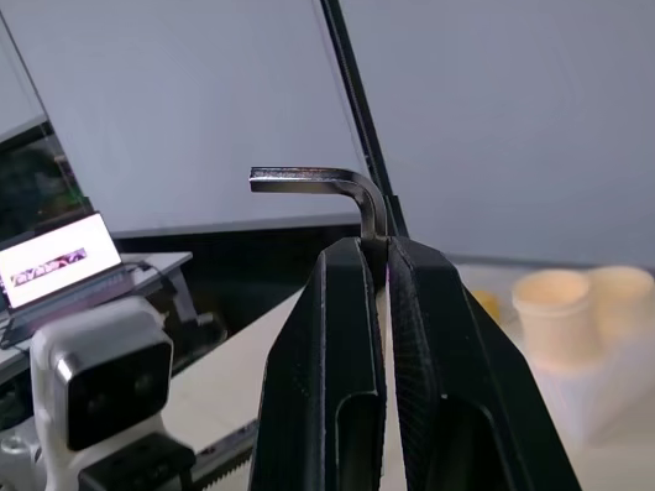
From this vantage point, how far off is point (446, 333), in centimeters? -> 7 cm from the camera.
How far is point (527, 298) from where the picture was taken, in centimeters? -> Somewhere near 41 cm.
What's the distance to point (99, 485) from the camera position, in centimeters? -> Roughly 17 cm.
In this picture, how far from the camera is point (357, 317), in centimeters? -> Around 7 cm.
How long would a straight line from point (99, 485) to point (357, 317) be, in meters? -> It's about 0.15 m.
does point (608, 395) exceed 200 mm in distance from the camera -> yes
